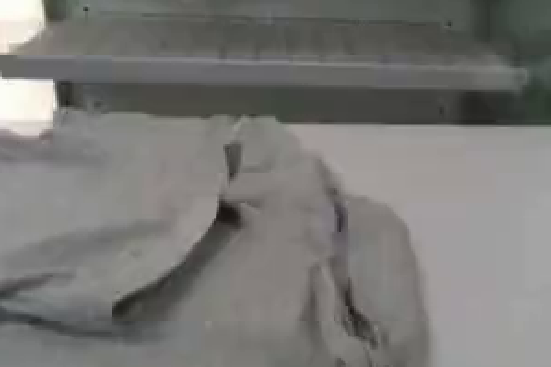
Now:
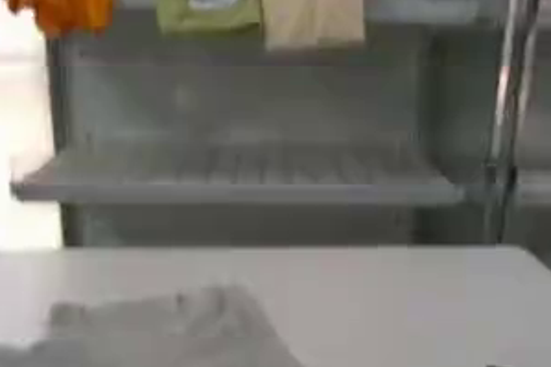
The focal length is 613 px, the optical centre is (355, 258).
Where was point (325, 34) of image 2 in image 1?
out of view
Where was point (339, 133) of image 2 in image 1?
[377, 8]
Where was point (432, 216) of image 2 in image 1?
[484, 104]
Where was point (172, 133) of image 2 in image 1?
[182, 5]
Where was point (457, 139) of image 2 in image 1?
[517, 16]
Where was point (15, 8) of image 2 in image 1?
out of view
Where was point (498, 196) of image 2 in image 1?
out of view
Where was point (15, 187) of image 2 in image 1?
out of view
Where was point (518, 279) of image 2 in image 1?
out of view
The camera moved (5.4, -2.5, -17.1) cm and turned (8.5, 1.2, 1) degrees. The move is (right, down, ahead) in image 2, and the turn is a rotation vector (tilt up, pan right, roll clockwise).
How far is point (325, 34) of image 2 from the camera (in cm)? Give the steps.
Same point in image 1: out of view, so can't triangulate
Estimated depth ≈ 114.6 cm
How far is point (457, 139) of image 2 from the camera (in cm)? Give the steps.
Same point in image 1: (517, 16)
Lens distortion: small
Without the rotation = (517, 16) rotated by (-8.5, -1.2, -1) degrees = (493, 114)
Shift in x = 493 − 457 = 36 px
Pixels from centre = 493 − 355 = 138 px
Depth = (focal length × move right − pixels from centre × move ahead) ÷ shift = (613 × 5.4 − 138 × (-17.1)) ÷ 36 = (3310.2 − (-2359.8)) ÷ 36 = 5670 ÷ 36 = 157.5 cm
